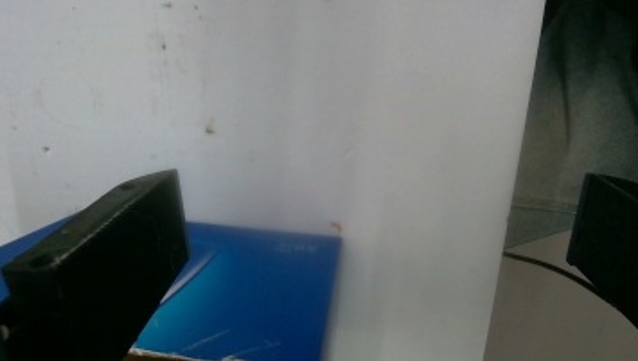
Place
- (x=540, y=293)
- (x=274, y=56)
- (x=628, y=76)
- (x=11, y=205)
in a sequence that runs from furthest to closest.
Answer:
(x=540, y=293) → (x=11, y=205) → (x=628, y=76) → (x=274, y=56)

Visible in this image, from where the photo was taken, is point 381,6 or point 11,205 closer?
point 381,6

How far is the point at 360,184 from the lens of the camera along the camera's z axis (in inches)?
13.10

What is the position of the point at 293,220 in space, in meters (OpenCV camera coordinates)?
(-0.022, 0.035, 0.350)

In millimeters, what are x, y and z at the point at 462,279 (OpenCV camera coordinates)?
(129, 89, 346)

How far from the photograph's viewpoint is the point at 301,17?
0.985 ft

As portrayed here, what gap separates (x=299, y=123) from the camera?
32.4 cm

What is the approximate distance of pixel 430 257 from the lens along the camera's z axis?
34.4 centimetres

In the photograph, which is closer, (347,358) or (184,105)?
(184,105)

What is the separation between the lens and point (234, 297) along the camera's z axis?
257mm

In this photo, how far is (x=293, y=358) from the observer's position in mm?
203

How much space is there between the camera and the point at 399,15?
0.290 meters

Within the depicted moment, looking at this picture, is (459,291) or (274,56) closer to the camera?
(274,56)

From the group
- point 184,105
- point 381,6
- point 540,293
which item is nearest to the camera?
point 381,6

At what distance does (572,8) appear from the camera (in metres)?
0.396

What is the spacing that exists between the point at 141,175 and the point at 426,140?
252 mm

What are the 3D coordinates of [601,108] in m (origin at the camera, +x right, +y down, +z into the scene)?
(0.286, -0.073, 0.377)

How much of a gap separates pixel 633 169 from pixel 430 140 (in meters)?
0.231

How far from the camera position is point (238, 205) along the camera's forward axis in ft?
1.159

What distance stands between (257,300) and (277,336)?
0.124 feet

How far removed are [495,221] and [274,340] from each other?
214 millimetres

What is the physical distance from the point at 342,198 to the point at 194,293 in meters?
0.141

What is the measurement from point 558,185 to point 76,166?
0.472 meters
